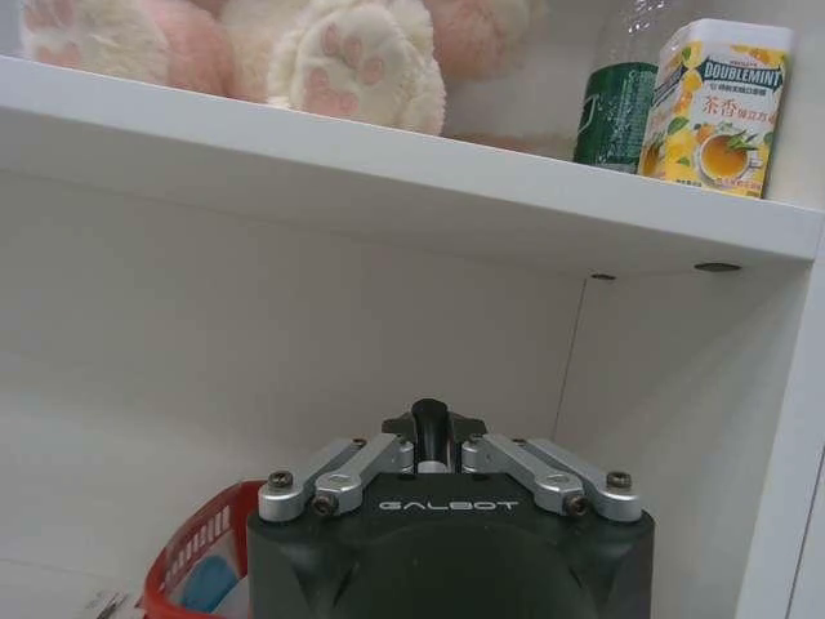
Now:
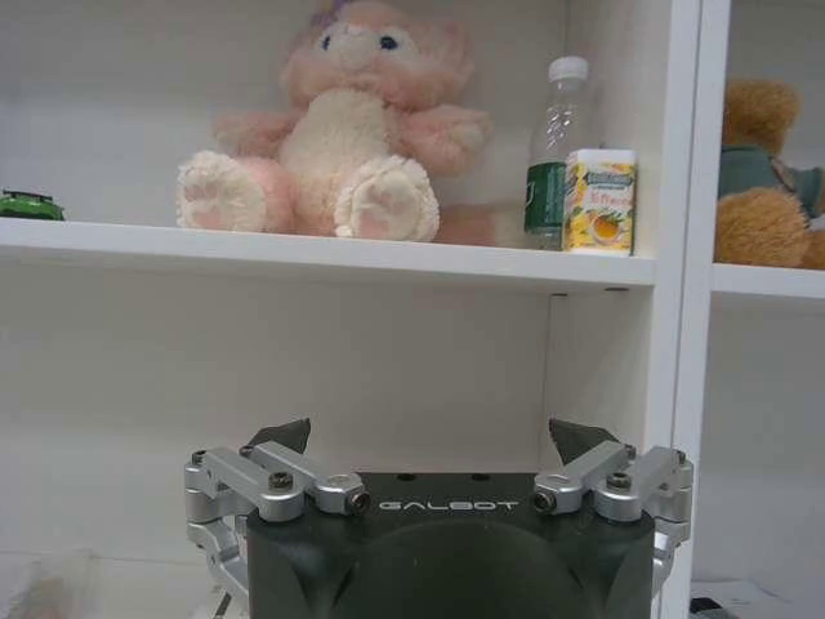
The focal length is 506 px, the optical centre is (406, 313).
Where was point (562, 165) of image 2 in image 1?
[649, 67]
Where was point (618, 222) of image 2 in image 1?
[746, 150]
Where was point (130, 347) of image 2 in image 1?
[19, 279]
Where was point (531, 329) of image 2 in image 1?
[555, 321]
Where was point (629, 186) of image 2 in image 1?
[775, 91]
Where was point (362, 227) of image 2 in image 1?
[309, 101]
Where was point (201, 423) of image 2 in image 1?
[102, 391]
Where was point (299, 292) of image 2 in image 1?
[250, 232]
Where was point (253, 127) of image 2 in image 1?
out of view
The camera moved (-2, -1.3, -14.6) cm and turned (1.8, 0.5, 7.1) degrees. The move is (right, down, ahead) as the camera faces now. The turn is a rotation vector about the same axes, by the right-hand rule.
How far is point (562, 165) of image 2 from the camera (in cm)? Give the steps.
Match in image 1: (649, 67)
Lens distortion: small
Corrected for the turn = (649, 67) rotated by (-1.8, -0.5, -7.1) degrees = (609, 60)
Shift in y = 60 - 165 = -105 px
Pixels from centre = 60 - 313 = -253 px
Depth = (focal length * move down - pixels from centre * move ahead) / shift = (506 * (-1.3) - (-253) * (-14.6)) / (-105) = (-657.8 - 3693.8) / (-105) = -4351.6 / (-105) = 41.4 cm
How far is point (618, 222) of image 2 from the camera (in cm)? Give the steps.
Match in image 1: (746, 150)
Lens distortion: small
Corrected for the turn = (746, 150) rotated by (-1.8, -0.5, -7.1) degrees = (715, 129)
Shift in x = 715 - 618 = 97 px
Pixels from centre = 715 - 406 = 309 px
Depth = (focal length * move right - pixels from centre * move ahead) / shift = (506 * (-2) - 309 * (-14.6)) / 97 = (-1012 - (-4511.4)) / 97 = 3499.4 / 97 = 36.1 cm
